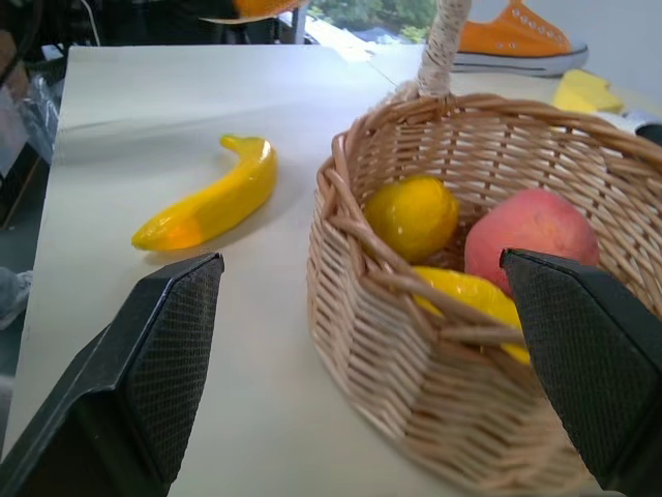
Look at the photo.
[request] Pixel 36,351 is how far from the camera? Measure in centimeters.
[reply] 21.1 cm
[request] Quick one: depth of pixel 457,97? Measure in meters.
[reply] 0.250 m
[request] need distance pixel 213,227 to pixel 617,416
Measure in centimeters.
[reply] 24.5 cm
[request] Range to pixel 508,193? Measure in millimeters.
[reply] 279 mm
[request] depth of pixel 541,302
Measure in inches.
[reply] 3.4 in
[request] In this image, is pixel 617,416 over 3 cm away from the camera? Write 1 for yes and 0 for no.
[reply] 1
